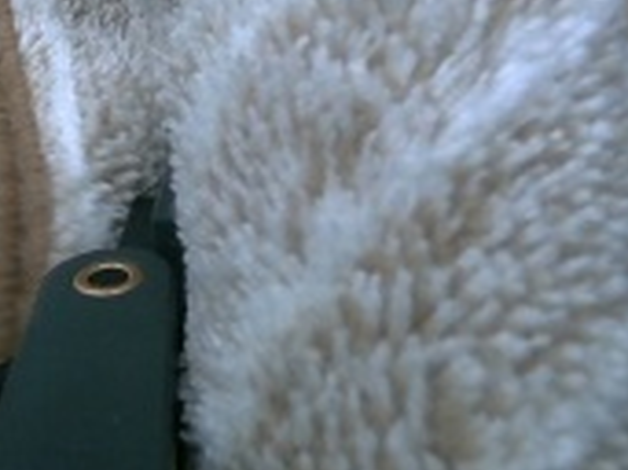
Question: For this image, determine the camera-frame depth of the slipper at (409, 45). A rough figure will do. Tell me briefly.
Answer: It's roughly 69mm from the lens.

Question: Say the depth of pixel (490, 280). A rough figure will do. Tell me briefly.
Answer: 63mm from the camera.

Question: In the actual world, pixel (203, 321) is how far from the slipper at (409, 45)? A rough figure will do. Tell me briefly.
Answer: It comes to 31mm.

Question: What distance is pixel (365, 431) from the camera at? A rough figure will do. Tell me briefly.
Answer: I'd estimate 62mm.

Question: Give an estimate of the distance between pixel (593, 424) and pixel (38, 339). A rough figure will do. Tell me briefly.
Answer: The distance is about 48mm.

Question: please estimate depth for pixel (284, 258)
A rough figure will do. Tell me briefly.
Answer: Around 69mm.

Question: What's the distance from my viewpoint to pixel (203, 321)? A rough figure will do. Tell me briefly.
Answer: Around 72mm.

